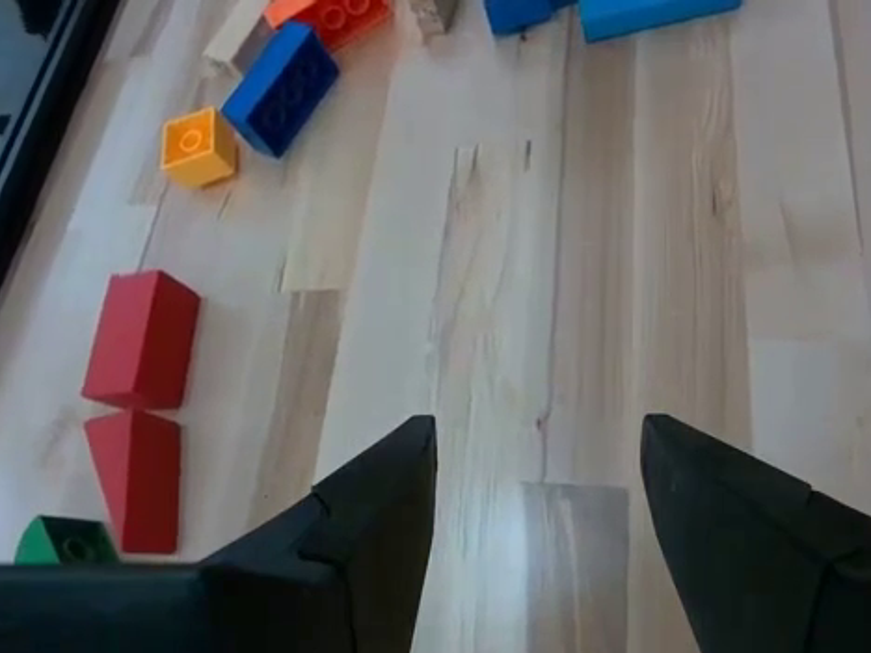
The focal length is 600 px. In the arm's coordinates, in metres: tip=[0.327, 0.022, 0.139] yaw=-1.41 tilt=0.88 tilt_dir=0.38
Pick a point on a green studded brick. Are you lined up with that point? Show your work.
Green studded brick: pixel (60, 540)
Where the gripper would land if lowered straight down: (604, 556)
Error right in the picture ≈ -0.216 m
Error up in the picture ≈ 0.010 m
Picture right, in the arm's axes = (cos(yaw), sin(yaw)) = (cos(-1.41), sin(-1.41)) = (0.160, -0.987)
Picture up, in the arm's axes = (-sin(yaw), cos(yaw)) = (0.987, 0.160)
Move = error right × picture right + error up × picture up = -0.216 × (0.160, -0.987) + 0.010 × (0.987, 0.160) = (-0.025, 0.215) m
New position = tip + move = (0.327, 0.022) + (-0.025, 0.215) = (0.302, 0.237) m
Length of the move = √((-0.025)² + 0.215²) = 0.216 m
Lined up (within 0.02 m)? 0.216 ≥ 0.02, so no
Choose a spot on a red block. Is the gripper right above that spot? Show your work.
Red block: pixel (138, 361)
Where the gripper would land if lowered straight down: (604, 556)
Error right in the picture ≈ -0.193 m
Error up in the picture ≈ 0.085 m
Picture right, in the arm's axes = (cos(yaw), sin(yaw)) = (cos(-1.41), sin(-1.41)) = (0.160, -0.987)
Picture up, in the arm's axes = (-sin(yaw), cos(yaw)) = (0.987, 0.160)
Move = error right × picture right + error up × picture up = -0.193 × (0.160, -0.987) + 0.085 × (0.987, 0.160) = (0.053, 0.204) m
New position = tip + move = (0.327, 0.022) + (0.053, 0.204) = (0.380, 0.226) m
Length of the move = √(0.053² + 0.204²) = 0.211 m
Lined up (within 0.02 m)? 0.211 ≥ 0.02, so no
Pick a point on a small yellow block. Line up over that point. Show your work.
Small yellow block: pixel (198, 133)
Where the gripper would land if lowered straight down: (604, 556)
Error right in the picture ≈ -0.191 m
Error up in the picture ≈ 0.220 m
Picture right, in the arm's axes = (cos(yaw), sin(yaw)) = (cos(-1.41), sin(-1.41)) = (0.160, -0.987)
Picture up, in the arm's axes = (-sin(yaw), cos(yaw)) = (0.987, 0.160)
Move = error right × picture right + error up × picture up = -0.191 × (0.160, -0.987) + 0.220 × (0.987, 0.160) = (0.187, 0.224) m
New position = tip + move = (0.327, 0.022) + (0.187, 0.224) = (0.514, 0.246) m
Length of the move = √(0.187² + 0.224²) = 0.292 m
Lined up before the move (within 0.02 m)? 0.292 ≥ 0.02, so no
